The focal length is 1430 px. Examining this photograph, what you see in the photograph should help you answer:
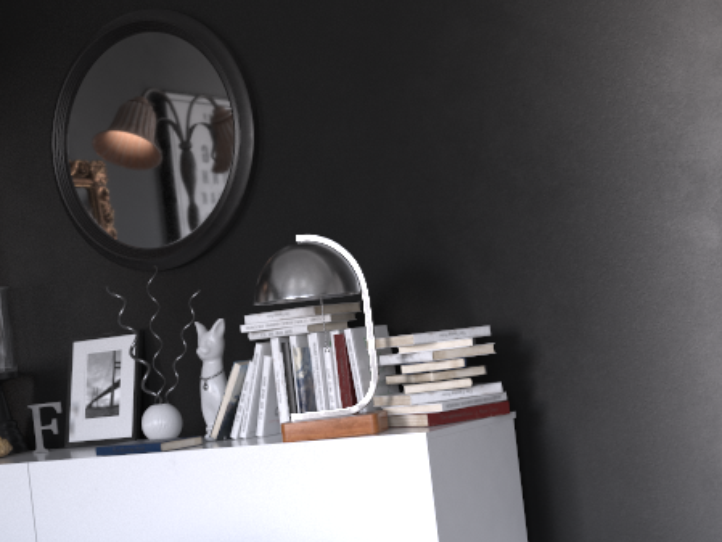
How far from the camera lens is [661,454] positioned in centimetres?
416

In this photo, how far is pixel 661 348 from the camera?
13.6 feet

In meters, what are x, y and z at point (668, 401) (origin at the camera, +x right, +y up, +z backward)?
(0.90, -0.38, -4.15)

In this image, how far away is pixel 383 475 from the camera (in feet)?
12.8

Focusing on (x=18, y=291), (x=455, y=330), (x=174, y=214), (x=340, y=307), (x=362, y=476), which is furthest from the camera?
(x=18, y=291)

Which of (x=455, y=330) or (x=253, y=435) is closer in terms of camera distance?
(x=455, y=330)

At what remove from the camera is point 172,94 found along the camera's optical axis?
5033mm

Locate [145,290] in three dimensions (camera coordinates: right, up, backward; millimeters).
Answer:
(-778, -71, -5156)

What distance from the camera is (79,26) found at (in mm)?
5291

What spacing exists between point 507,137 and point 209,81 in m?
1.14

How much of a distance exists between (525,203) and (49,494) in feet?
5.79

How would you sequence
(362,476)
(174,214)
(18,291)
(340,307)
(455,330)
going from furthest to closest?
1. (18,291)
2. (174,214)
3. (340,307)
4. (455,330)
5. (362,476)

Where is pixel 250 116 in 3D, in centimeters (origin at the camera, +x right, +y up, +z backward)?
(-38, 52, -486)

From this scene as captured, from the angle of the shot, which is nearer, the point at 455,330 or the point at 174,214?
the point at 455,330

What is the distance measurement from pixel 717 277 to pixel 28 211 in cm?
268

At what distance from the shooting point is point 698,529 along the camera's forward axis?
4107mm

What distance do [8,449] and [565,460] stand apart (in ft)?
6.60

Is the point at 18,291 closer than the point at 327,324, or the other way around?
the point at 327,324

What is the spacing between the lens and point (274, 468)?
161 inches

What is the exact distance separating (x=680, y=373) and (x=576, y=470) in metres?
0.45

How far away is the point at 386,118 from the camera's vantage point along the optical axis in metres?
4.63

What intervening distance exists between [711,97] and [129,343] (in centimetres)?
226

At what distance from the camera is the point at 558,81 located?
4317 mm
